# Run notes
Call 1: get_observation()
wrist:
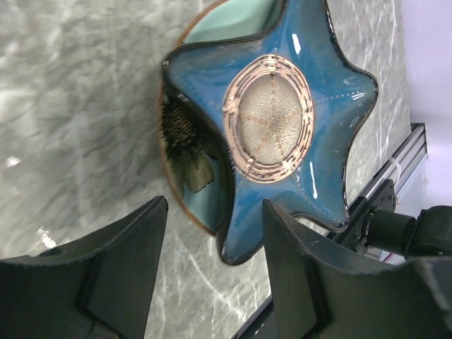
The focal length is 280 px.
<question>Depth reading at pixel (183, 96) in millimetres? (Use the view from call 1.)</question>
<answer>Around 153 millimeters.</answer>
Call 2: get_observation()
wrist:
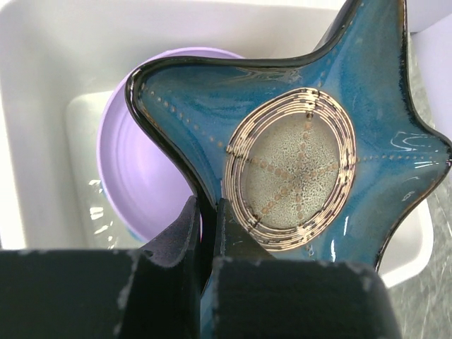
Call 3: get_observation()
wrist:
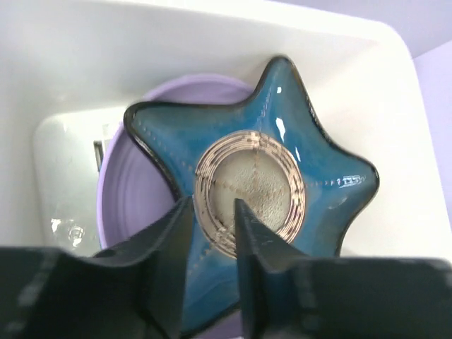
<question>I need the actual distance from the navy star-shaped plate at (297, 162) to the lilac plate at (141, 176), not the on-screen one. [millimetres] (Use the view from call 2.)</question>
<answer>Approximately 141 millimeters.</answer>
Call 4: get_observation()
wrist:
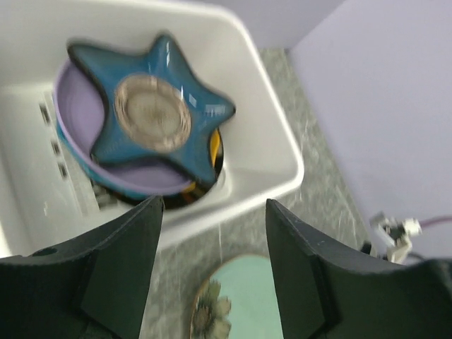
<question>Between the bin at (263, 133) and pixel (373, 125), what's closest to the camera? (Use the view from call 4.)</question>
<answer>Going with the bin at (263, 133).</answer>
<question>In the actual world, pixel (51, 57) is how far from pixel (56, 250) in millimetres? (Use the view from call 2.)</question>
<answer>Looks like 246 millimeters.</answer>
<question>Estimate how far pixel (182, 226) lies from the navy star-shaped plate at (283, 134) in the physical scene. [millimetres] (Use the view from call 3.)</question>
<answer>Best guess: 157 millimeters.</answer>
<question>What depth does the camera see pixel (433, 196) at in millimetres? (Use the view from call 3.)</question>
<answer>About 253 millimeters from the camera.</answer>
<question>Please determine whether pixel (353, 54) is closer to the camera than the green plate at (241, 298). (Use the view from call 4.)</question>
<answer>No</answer>
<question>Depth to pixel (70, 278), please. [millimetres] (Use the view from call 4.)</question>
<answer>Somewhere near 63 millimeters.</answer>
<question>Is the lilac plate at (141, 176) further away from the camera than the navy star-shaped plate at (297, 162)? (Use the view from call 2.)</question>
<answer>Yes</answer>
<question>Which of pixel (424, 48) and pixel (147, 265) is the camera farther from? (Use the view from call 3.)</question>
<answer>That would be pixel (424, 48).</answer>
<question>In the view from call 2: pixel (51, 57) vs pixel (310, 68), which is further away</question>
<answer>Pixel (51, 57), by depth.</answer>
